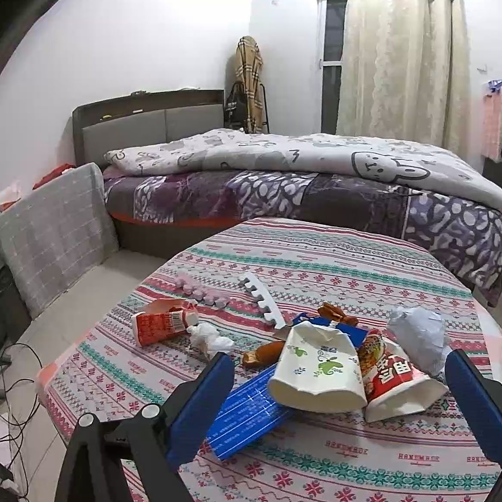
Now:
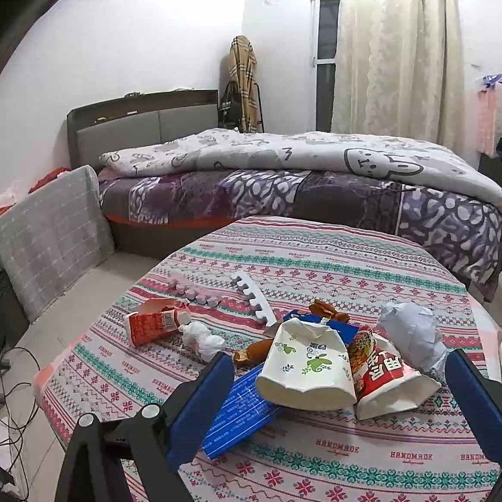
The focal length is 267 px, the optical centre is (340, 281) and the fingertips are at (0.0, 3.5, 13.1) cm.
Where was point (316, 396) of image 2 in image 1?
[327, 399]
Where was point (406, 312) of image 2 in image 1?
[415, 317]
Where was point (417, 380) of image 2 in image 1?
[426, 383]
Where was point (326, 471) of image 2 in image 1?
[335, 472]
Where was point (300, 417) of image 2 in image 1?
[310, 419]
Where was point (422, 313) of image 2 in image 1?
[431, 318]
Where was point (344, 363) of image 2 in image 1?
[354, 366]
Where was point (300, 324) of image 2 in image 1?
[311, 327]
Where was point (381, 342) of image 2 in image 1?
[391, 346]
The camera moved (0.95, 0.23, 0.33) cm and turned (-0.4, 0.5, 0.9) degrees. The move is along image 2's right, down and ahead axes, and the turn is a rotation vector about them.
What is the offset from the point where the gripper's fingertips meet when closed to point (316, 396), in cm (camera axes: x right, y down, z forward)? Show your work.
Match in image 1: (327, 399)
Lens distortion: too large to triangulate
Depth ≈ 20.6 cm
Right of the camera ≈ -2.0 cm
Down from the camera ≈ 9.5 cm
From the fingertips = (right, down, depth) - fingertips = (-2.0, 9.5, 20.6) - (0.0, 3.5, 13.1) = (-2.0, 6.0, 7.5) cm
Is that point where the fingertips would close? no
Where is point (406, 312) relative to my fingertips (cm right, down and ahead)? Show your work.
Match in image 1: (415, 317)
Lens distortion: small
With the camera's turn undone = (415, 317) rotated by (0.4, -0.5, -0.9) degrees = (413, 314)
Shift in x = 413 - 406 = 7 px, too small to triangulate
Depth ≈ 26.0 cm
Right of the camera ≈ 6.6 cm
Down from the camera ≈ 3.1 cm
From the fingertips = (right, down, depth) - fingertips = (6.6, 3.1, 26.0) - (0.0, 3.5, 13.1) = (6.6, -0.4, 12.9) cm
Is that point where the fingertips would close? no
